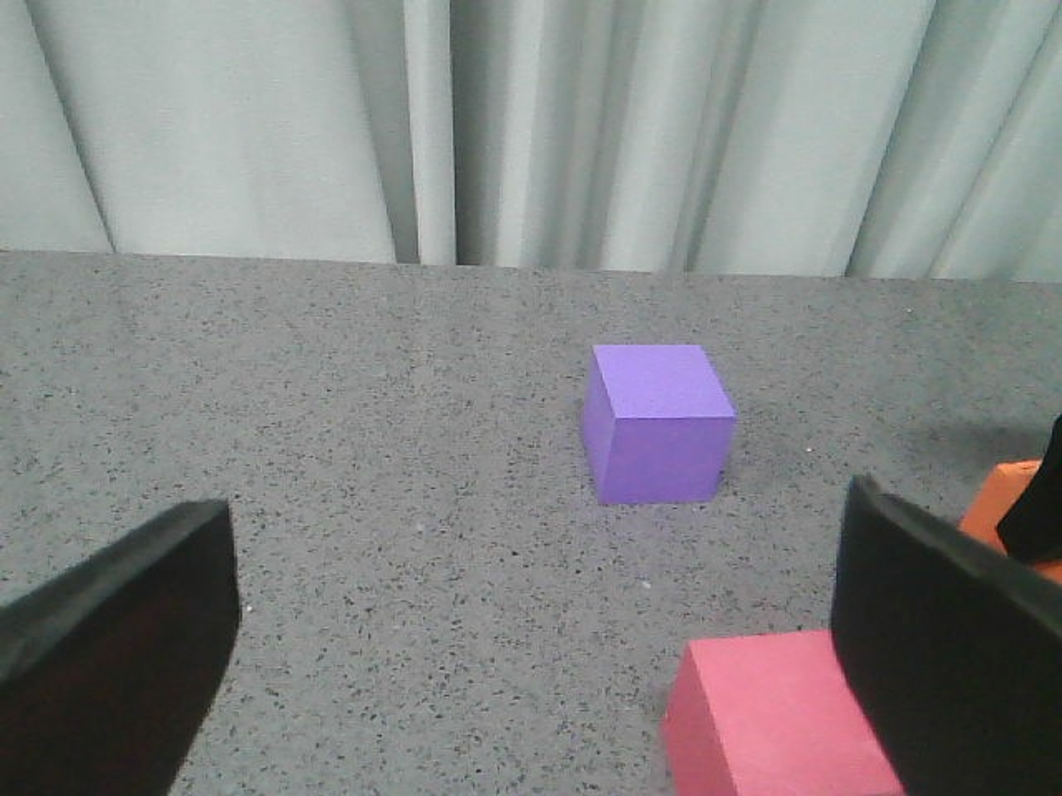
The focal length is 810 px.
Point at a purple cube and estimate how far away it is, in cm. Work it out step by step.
Pixel: (659, 422)
Edges: (659, 345), (659, 501)
Apparent size = 501 - 345 = 156 px
Real size ≈ 8.2 cm
Distance from the camera = focal length · real size / apparent size = 810 · 8.2 / 156 = 42.6 cm
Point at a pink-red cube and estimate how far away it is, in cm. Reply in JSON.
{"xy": [772, 722], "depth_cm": 26.9}
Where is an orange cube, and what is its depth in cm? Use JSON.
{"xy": [1014, 496], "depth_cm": 35.2}
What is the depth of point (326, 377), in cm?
48.7
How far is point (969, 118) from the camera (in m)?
0.571
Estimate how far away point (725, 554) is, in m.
0.400
